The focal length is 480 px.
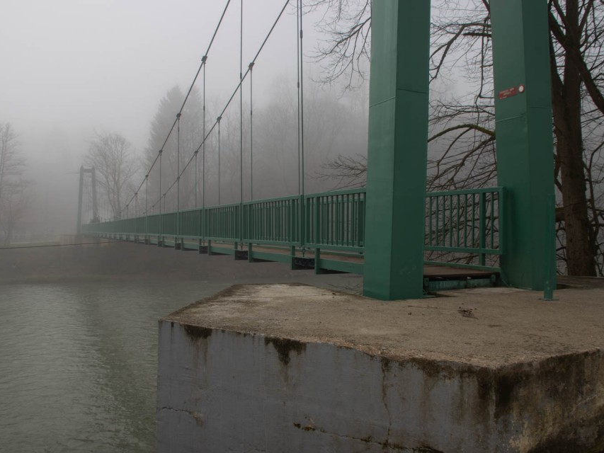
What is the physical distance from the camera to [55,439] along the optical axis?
5395 millimetres

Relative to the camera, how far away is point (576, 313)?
3.16 meters

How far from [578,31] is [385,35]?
5558 mm

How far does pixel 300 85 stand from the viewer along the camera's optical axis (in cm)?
706

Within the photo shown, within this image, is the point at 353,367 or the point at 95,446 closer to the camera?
the point at 353,367

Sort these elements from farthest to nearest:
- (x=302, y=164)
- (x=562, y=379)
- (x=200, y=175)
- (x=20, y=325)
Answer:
(x=200, y=175) → (x=20, y=325) → (x=302, y=164) → (x=562, y=379)

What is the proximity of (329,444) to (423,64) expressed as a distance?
302cm

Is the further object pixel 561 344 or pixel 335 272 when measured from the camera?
pixel 335 272

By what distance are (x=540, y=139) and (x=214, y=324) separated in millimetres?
3654

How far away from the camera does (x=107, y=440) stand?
5299 millimetres

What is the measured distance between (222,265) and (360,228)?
24229mm

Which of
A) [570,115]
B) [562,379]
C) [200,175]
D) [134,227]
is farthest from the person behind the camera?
[200,175]

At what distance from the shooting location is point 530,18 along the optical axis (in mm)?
4651

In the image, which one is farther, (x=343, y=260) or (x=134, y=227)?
(x=134, y=227)

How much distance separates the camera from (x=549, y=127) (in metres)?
4.73

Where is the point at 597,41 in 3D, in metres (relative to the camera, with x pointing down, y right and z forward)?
(-2.93, 4.69, 7.67)

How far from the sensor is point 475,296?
4028 mm

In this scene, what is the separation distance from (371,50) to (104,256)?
1153 inches

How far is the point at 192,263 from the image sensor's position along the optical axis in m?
28.8

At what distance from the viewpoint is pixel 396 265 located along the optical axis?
383 cm

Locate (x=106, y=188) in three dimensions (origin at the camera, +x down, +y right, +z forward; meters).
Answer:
(-3.75, -19.38, 47.56)

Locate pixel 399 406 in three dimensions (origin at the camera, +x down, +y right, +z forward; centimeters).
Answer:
(79, 42, 210)

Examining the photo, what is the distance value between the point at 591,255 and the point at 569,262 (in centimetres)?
35
